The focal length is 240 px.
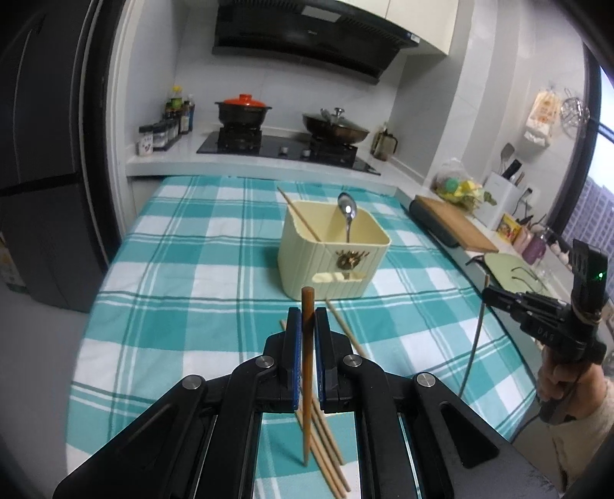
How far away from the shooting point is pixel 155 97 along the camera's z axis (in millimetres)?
673

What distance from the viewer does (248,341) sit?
1.020ft

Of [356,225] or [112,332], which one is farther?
[356,225]

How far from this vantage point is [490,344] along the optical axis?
0.378 meters

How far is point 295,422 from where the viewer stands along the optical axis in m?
0.233

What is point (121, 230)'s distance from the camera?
0.655 m

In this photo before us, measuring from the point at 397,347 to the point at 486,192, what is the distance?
3.042 ft

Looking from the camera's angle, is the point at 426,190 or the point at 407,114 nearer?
the point at 426,190

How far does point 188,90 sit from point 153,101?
31.4 cm

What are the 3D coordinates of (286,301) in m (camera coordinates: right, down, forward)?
(-0.031, 0.077, 0.384)

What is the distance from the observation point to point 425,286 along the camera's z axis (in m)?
0.495

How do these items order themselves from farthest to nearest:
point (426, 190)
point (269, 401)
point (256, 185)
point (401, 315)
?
1. point (426, 190)
2. point (256, 185)
3. point (401, 315)
4. point (269, 401)

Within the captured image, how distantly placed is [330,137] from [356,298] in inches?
29.55

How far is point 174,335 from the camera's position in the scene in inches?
11.15

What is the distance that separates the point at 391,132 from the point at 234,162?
3.262ft

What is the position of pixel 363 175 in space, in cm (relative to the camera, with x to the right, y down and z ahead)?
(22.8, -30.5, 87.0)

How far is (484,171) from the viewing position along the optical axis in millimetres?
813
